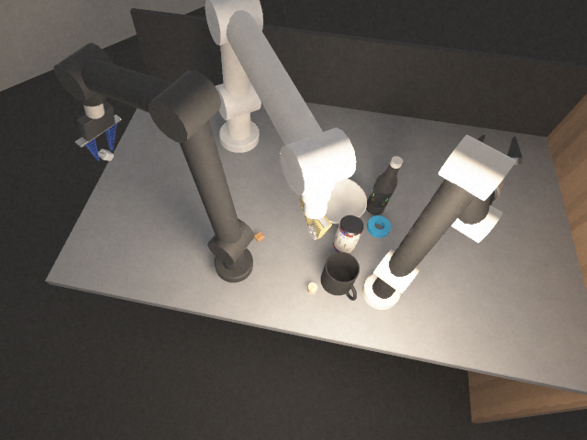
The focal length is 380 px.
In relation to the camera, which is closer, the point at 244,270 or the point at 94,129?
the point at 94,129

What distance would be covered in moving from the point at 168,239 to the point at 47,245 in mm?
1151

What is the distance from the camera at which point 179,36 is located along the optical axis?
1.322 m

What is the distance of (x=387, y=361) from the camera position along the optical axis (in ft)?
5.660

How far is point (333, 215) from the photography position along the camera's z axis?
48.21 inches

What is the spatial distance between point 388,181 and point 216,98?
0.620 metres

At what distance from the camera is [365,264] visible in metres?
1.149

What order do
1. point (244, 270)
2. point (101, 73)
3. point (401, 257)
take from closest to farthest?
1. point (101, 73)
2. point (401, 257)
3. point (244, 270)

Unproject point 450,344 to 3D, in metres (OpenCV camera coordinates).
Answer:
(0.412, 0.328, 1.048)

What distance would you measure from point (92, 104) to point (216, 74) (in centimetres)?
69.9

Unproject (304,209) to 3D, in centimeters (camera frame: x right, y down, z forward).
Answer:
(2.6, -2.5, 92.2)

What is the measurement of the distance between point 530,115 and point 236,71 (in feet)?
3.437

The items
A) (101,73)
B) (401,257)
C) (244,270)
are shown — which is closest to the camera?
(101,73)

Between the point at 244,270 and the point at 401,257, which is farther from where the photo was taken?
the point at 244,270

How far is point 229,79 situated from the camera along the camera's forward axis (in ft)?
3.626

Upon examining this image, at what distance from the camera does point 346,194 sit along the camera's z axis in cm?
126.3

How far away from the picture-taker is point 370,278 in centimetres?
108.8

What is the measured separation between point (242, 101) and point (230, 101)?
0.038m

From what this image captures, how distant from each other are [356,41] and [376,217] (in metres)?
0.575

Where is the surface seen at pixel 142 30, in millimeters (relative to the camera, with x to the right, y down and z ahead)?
(-538, -676, 1321)

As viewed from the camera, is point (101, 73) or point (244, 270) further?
point (244, 270)

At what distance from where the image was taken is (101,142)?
224.7 centimetres

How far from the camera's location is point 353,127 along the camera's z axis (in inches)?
56.72
